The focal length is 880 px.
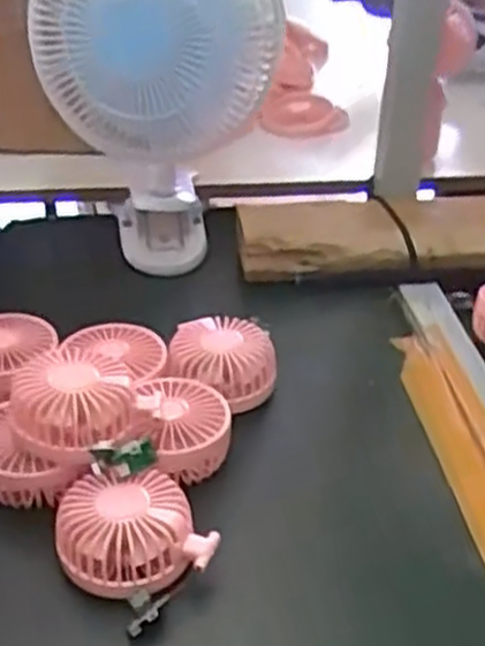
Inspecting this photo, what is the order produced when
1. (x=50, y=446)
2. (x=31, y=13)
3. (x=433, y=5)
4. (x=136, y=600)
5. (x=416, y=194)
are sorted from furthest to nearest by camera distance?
(x=416, y=194) > (x=433, y=5) > (x=31, y=13) > (x=50, y=446) > (x=136, y=600)

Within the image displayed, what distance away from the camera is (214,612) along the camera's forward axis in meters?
0.56

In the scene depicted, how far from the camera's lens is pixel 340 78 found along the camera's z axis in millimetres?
1352

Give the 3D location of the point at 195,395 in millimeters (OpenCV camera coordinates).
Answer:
(-35, 55, 653)

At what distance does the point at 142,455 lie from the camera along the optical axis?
0.56 meters

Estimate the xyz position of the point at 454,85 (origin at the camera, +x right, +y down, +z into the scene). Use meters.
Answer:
(0.272, -0.305, 1.166)

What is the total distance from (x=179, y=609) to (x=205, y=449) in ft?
0.37

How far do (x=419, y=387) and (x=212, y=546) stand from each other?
0.827 feet

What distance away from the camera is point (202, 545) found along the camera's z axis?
0.54 metres

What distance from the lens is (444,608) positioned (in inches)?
21.31

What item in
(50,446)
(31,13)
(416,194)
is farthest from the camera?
(416,194)

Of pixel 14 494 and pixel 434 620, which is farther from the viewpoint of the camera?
pixel 14 494

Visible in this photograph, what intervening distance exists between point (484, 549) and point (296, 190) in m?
0.47

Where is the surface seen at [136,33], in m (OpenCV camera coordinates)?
(-0.089, -0.241, 0.743)

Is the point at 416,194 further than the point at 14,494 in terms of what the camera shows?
Yes

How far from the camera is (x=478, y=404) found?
2.230 ft

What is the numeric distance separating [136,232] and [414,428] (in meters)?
0.36

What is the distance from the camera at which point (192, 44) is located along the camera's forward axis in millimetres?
726

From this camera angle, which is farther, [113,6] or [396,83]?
[396,83]

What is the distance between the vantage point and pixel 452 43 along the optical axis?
0.89 metres

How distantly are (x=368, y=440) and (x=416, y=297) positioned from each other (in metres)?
0.21

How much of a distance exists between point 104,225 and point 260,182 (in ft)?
0.57

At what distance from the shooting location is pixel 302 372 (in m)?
0.77
